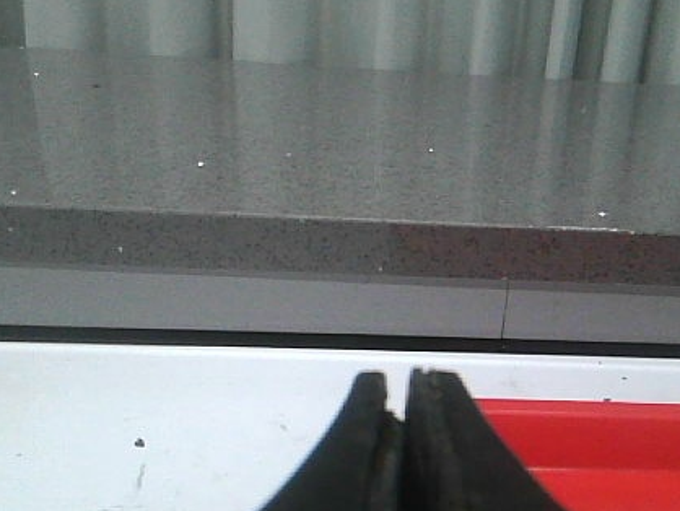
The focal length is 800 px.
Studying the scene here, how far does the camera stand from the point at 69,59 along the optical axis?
3.476 feet

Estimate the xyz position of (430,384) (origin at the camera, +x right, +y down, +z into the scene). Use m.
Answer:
(0.013, 0.018, 0.113)

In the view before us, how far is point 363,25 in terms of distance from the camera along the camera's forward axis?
3.585 feet

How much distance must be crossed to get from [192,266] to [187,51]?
639mm

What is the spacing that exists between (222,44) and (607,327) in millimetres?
752

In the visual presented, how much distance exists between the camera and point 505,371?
53.2cm

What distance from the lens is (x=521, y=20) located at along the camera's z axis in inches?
43.25

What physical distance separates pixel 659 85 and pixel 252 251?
32.12 inches

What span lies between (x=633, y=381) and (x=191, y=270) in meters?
0.305

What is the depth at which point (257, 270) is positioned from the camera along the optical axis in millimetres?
536

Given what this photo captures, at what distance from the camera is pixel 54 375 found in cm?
52.0

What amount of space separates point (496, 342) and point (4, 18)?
0.871 metres

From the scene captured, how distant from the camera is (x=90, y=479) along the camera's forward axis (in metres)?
0.423

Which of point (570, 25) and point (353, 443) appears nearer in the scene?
point (353, 443)

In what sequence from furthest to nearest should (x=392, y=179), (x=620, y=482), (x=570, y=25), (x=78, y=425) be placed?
(x=570, y=25) → (x=392, y=179) → (x=78, y=425) → (x=620, y=482)

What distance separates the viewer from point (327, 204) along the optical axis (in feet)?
1.794

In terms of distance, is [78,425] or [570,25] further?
[570,25]

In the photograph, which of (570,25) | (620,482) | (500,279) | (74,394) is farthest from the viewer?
(570,25)

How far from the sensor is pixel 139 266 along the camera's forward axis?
0.541 meters

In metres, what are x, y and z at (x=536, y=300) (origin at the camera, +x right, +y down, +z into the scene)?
(0.136, 0.031, 0.544)

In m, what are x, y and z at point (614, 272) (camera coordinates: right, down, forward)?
(0.185, 0.012, 0.525)

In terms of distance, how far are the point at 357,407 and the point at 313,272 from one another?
0.426m

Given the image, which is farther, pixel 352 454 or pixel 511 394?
pixel 511 394
